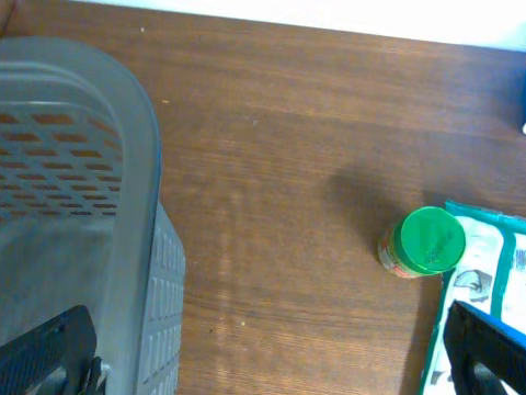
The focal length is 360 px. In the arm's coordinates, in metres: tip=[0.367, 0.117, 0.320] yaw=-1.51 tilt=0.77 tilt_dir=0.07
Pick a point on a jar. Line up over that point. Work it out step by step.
Jar: at (422, 243)
Spot straight below the gripper: (271, 317)
Error right in the picture ≈ 0.150 m
Error up in the picture ≈ 0.073 m
Picture right, in the arm's axes = (cos(yaw), sin(yaw)) = (cos(-1.51), sin(-1.51)) = (0.061, -0.998)
Picture up, in the arm's axes = (-sin(yaw), cos(yaw)) = (0.998, 0.061)
Move = error right · picture right + error up · picture up = 0.150 · (0.061, -0.998) + 0.073 · (0.998, 0.061) = (0.082, -0.145) m
New position = tip + move = (0.367, 0.117) + (0.082, -0.145) = (0.449, -0.028) m
Distance to move = √(0.082² + (-0.145)²) = 0.167 m
Lined up before moving (within 0.02 m)? 0.167 ≥ 0.02, so no
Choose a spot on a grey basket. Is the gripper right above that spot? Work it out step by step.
Grey basket: at (47, 234)
Spot straight below the gripper: (271, 317)
Error right in the picture ≈ -0.264 m
Error up in the picture ≈ 0.088 m
Picture right, in the arm's axes = (cos(yaw), sin(yaw)) = (cos(-1.51), sin(-1.51)) = (0.061, -0.998)
Picture up, in the arm's axes = (-sin(yaw), cos(yaw)) = (0.998, 0.061)
Move = error right · picture right + error up · picture up = -0.264 · (0.061, -0.998) + 0.088 · (0.998, 0.061) = (0.072, 0.269) m
New position = tip + move = (0.367, 0.117) + (0.072, 0.269) = (0.439, 0.386) m
Distance to move = √(0.072² + 0.269²) = 0.278 m
Lined up (within 0.02 m)? 0.278 ≥ 0.02, so no
